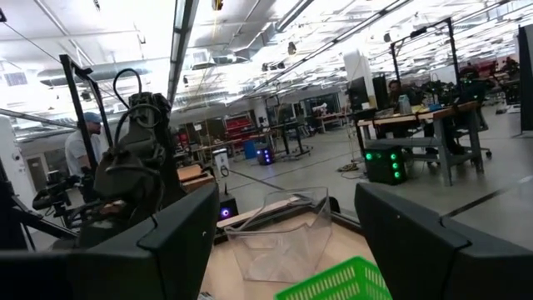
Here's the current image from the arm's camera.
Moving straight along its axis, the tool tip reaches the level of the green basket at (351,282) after 22 cm.
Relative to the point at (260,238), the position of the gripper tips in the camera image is higher.
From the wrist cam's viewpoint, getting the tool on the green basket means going down.
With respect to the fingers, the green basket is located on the right.
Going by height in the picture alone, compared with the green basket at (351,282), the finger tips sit higher.
